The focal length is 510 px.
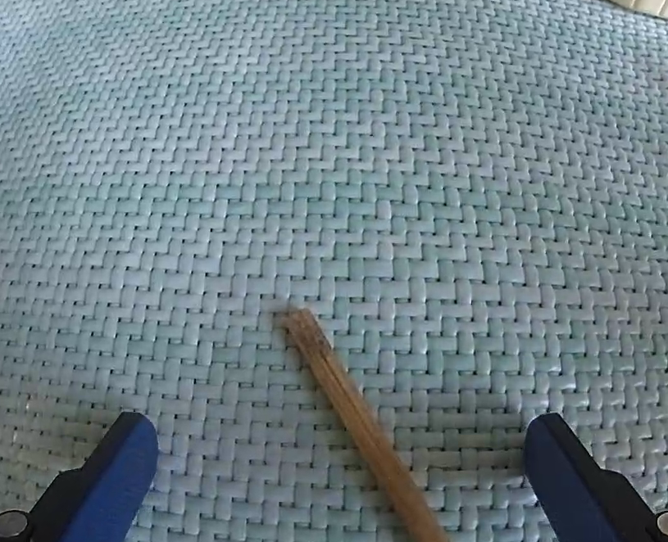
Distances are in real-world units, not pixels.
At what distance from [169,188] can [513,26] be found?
0.14m

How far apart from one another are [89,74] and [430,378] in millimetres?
164

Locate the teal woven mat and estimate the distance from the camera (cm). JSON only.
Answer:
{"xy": [341, 69], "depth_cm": 16.3}

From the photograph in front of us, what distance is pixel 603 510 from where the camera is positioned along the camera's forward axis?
7.3cm

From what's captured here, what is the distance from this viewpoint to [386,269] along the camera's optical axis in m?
0.13

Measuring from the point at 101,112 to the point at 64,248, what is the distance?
0.175ft

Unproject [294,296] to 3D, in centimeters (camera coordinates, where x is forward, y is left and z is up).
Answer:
(13.1, 1.0, -0.7)

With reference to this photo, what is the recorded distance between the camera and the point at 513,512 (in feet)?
0.35

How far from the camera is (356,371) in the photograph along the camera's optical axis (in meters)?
0.12

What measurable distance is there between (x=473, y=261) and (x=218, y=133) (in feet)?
0.29

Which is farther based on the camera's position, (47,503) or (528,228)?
(528,228)

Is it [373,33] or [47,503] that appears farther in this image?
[373,33]

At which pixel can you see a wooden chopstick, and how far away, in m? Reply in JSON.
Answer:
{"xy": [423, 527], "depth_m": 0.104}

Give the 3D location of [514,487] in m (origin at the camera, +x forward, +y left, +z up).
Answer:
(0.110, -0.044, -0.053)

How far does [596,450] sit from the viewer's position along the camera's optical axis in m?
0.11

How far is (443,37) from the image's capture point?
170 millimetres

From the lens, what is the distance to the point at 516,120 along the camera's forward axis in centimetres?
15.3

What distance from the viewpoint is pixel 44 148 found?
6.12 inches
